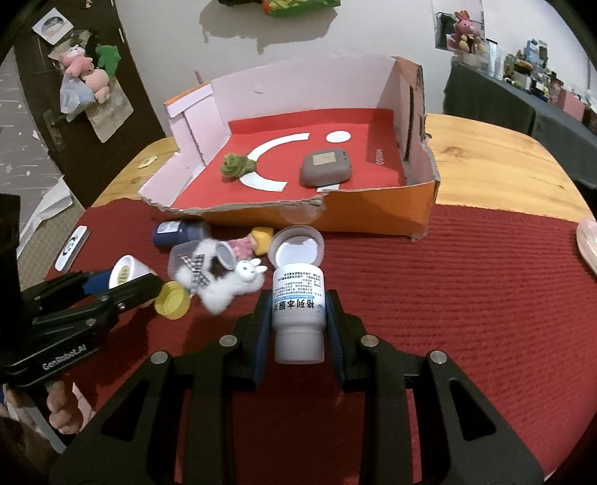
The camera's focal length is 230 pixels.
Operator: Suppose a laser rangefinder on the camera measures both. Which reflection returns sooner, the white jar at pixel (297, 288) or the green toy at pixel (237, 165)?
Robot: the white jar
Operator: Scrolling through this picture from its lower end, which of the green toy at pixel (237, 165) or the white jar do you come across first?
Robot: the white jar
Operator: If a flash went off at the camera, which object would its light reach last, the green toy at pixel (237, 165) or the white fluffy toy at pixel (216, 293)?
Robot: the green toy
